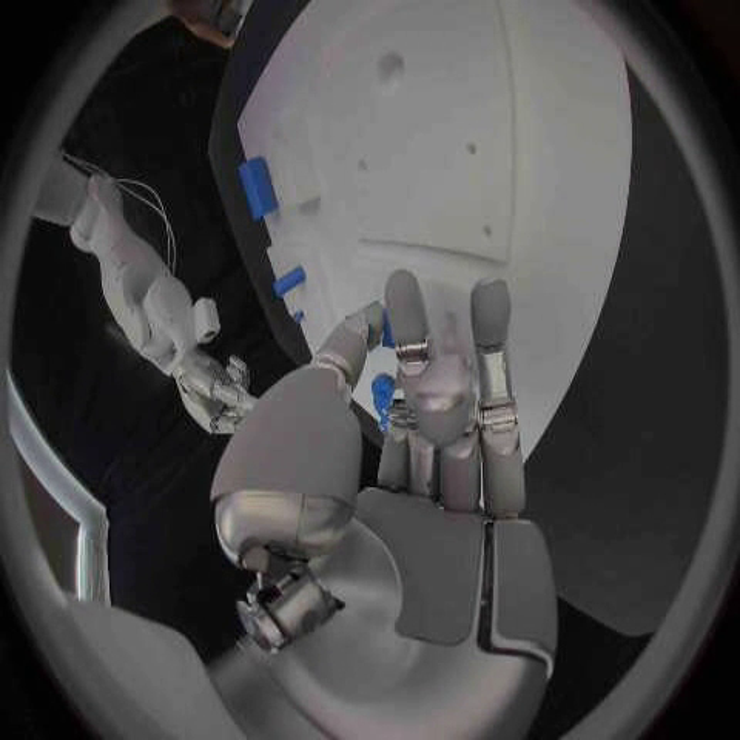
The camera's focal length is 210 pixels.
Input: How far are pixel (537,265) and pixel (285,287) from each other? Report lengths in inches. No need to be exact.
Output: 9 in.
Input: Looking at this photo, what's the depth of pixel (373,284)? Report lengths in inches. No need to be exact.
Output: 7 in.
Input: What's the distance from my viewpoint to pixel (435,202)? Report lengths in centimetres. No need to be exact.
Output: 10 cm.
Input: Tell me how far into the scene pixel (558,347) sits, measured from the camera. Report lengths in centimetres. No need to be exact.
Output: 9 cm.
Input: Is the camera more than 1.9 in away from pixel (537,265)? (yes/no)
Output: Yes.
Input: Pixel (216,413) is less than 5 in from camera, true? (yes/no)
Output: No.
